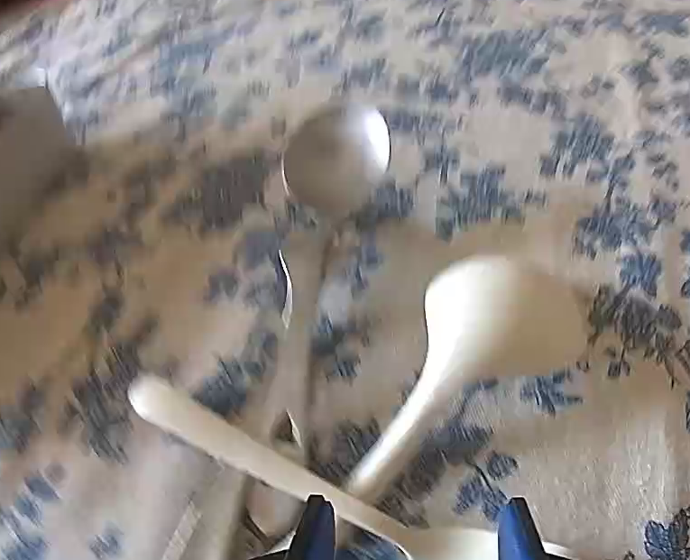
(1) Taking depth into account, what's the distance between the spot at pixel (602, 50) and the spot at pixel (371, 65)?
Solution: 160 millimetres
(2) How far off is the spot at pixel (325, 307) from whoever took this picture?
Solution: 201 millimetres
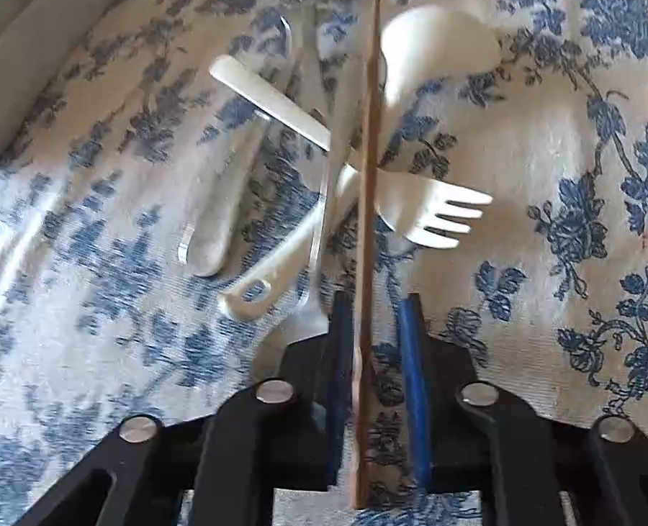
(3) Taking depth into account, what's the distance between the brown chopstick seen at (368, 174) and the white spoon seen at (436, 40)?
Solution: 64 millimetres
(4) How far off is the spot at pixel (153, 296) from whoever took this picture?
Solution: 163 millimetres
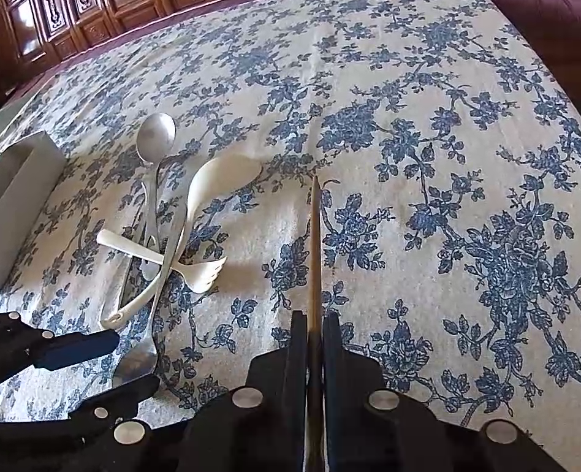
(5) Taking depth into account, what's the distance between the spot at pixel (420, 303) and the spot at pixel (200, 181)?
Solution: 175 millimetres
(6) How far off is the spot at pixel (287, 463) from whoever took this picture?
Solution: 66 millimetres
